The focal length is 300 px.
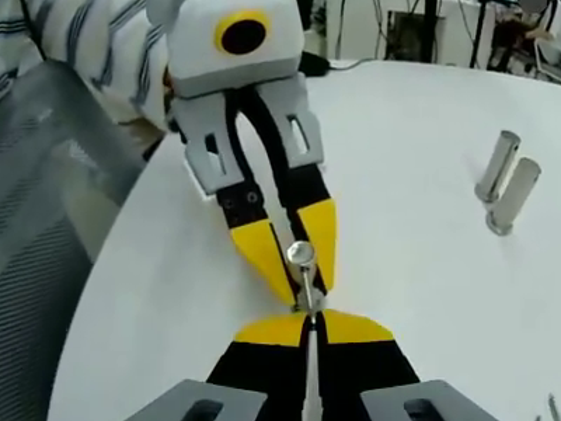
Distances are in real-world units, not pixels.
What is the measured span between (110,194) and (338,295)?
9.33 inches

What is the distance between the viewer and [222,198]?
0.148 m

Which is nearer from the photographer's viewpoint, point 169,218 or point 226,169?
point 226,169

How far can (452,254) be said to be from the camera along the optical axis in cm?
19.0

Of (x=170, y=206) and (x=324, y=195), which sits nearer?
(x=324, y=195)

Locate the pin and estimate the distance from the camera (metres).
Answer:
(300, 256), 0.129 metres

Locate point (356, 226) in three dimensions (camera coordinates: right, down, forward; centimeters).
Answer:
(5.7, 1.3, 21.8)

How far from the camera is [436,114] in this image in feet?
1.052

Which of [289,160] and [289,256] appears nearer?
[289,256]

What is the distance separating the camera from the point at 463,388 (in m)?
0.126

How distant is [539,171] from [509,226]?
2.22 inches

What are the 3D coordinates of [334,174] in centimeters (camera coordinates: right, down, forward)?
(4.8, -3.2, 26.1)

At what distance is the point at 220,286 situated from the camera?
0.638 ft

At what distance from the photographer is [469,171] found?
246mm

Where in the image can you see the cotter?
[309,312]

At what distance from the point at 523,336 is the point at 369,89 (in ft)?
1.162

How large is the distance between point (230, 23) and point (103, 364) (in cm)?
21.5

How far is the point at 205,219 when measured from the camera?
23.8cm

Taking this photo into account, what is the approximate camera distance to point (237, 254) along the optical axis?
8.35 inches
